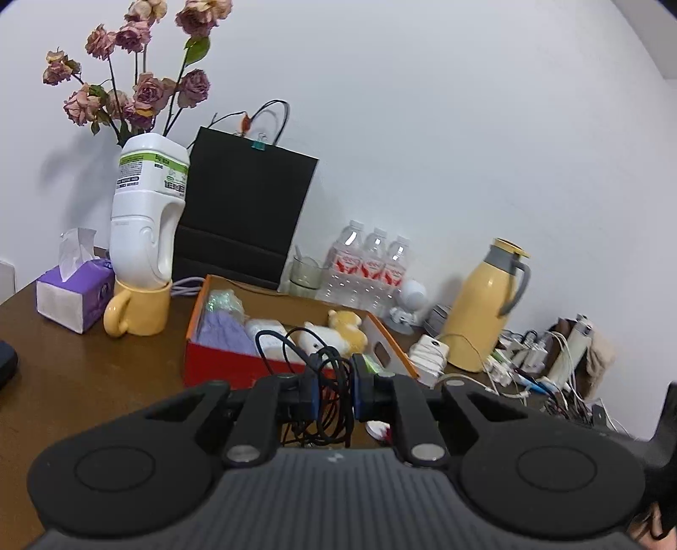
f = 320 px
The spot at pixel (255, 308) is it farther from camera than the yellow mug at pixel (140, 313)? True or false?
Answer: True.
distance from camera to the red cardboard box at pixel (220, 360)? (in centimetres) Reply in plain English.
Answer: The red cardboard box at pixel (220, 360) appears at a camera distance of 35.2 cm.
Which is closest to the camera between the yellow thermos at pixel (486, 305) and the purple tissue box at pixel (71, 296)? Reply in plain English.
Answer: Between the yellow thermos at pixel (486, 305) and the purple tissue box at pixel (71, 296), the one more in the foreground is the purple tissue box.
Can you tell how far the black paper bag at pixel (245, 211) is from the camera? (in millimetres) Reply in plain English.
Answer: The black paper bag at pixel (245, 211) has a depth from the camera of 586 mm.
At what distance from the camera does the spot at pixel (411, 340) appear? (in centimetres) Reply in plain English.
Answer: The estimated depth of the spot at pixel (411, 340) from the camera is 77.3 cm.
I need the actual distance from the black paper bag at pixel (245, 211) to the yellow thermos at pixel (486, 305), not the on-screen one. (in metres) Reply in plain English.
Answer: The 3D distance between the black paper bag at pixel (245, 211) and the yellow thermos at pixel (486, 305) comes to 0.548 m.
